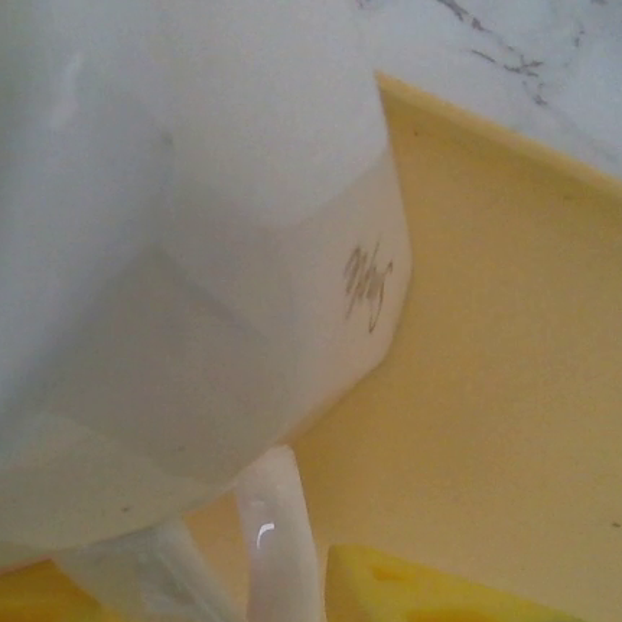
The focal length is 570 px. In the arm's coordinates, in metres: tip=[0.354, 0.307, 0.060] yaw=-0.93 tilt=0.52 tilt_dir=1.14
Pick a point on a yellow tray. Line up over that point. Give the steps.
Yellow tray: pixel (511, 455)
Spot straight below the gripper: (234, 570)
Gap right in the image ≈ 0.049 m
Gap up in the image ≈ 0.014 m
Image right, in the arm's axes = (cos(yaw), sin(yaw)) = (cos(-0.93), sin(-0.93)) = (0.598, -0.802)
Image up, in the arm's axes = (-sin(yaw), cos(yaw)) = (0.802, 0.598)
Move = gap right × image right + gap up × image up = 0.049 × (0.598, -0.802) + 0.014 × (0.802, 0.598) = (0.041, -0.031) m
Goal = tip + move = (0.354, 0.307) + (0.041, -0.031) = (0.395, 0.276) m
Length of the move = √(0.041² + (-0.031)²) = 0.051 m
Already lined up (within 0.02 m)? 0.051 ≥ 0.02, so no
